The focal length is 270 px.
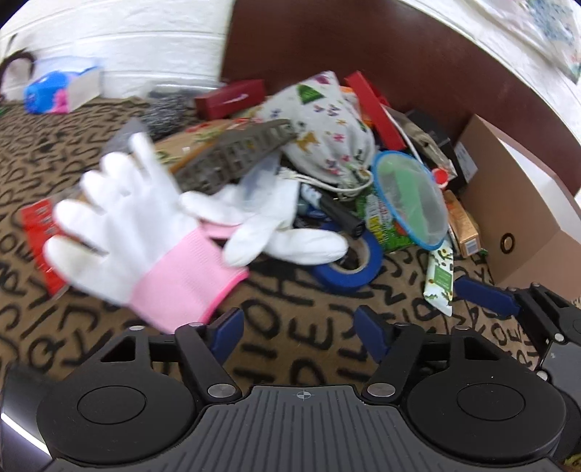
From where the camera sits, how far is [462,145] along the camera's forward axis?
0.38m

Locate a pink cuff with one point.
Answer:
[184,281]

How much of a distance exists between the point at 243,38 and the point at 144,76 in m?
0.19

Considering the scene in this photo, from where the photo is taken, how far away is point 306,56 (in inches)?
12.99

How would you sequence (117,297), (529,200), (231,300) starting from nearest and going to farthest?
(117,297) < (231,300) < (529,200)

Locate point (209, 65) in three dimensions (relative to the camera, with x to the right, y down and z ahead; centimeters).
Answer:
(-14.6, -29.1, 34.6)

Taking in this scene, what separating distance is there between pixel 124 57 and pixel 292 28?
0.971ft

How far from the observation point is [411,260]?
26.1 centimetres

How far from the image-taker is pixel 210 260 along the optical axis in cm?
19.1

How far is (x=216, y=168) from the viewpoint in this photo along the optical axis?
0.22 meters

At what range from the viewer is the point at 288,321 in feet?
0.61

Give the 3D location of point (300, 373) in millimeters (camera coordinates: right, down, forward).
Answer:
(0, 83, 163)

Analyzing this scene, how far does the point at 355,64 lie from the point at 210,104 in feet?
0.72

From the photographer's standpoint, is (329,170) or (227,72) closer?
(329,170)

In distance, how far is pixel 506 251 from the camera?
0.883 ft

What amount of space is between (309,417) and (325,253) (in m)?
0.15

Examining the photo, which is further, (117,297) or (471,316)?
(471,316)

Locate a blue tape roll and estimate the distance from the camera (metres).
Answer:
(348,261), 0.213 metres

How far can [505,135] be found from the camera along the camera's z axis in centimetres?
36.6
